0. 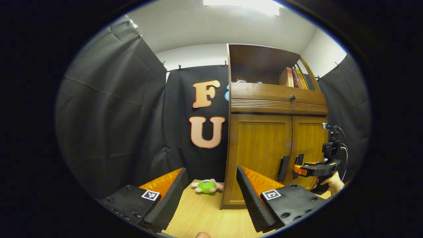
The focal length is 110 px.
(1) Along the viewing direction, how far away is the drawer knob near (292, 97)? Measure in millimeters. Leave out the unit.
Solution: 373
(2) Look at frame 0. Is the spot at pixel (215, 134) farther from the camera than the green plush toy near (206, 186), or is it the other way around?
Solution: spot at pixel (215, 134)
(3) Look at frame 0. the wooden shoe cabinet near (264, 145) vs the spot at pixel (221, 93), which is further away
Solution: spot at pixel (221, 93)
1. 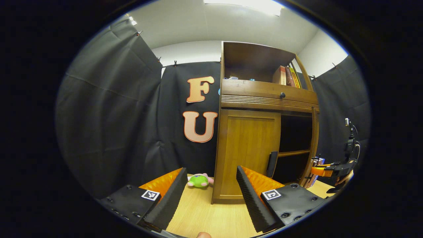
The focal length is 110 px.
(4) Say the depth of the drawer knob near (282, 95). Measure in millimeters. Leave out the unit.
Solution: 408
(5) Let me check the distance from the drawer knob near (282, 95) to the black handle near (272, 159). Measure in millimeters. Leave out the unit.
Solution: 343
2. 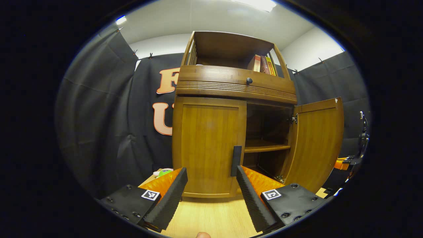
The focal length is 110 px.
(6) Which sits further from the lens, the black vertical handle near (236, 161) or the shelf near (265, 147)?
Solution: shelf
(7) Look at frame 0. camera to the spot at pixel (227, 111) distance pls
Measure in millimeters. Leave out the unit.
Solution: 996
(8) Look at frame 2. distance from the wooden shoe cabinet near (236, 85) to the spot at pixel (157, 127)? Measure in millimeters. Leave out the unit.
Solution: 822
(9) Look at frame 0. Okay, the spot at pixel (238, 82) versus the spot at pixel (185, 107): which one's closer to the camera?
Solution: spot at pixel (238, 82)
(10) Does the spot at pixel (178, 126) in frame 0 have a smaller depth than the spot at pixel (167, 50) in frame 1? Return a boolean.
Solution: true
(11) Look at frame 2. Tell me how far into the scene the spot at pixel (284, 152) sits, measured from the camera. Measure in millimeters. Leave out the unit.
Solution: 455
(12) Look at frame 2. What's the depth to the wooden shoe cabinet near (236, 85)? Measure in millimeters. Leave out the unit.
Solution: 412
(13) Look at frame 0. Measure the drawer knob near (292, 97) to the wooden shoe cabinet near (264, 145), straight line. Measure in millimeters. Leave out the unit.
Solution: 283
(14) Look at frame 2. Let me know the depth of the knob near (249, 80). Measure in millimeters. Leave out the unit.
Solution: 395
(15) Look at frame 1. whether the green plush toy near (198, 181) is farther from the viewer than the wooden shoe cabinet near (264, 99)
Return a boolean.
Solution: true
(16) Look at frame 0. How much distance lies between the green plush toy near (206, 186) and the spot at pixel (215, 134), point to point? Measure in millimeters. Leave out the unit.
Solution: 533
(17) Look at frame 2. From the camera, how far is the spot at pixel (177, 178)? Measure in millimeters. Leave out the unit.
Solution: 111
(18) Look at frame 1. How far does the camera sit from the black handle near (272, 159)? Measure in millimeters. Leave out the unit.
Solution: 384
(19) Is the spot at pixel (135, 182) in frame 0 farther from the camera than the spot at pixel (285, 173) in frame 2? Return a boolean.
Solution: true
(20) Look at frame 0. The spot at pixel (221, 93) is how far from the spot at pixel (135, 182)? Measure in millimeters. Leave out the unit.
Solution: 1189
